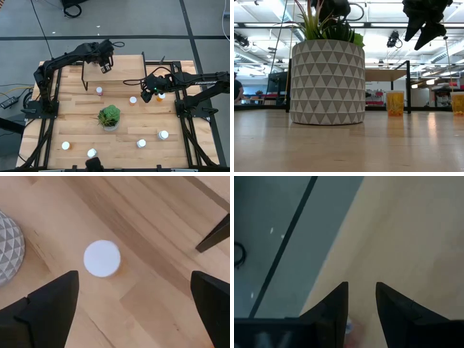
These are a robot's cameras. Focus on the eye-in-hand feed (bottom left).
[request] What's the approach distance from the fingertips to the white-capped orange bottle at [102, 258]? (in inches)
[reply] That'd be 5 in.
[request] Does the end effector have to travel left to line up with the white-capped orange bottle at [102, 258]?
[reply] Yes.
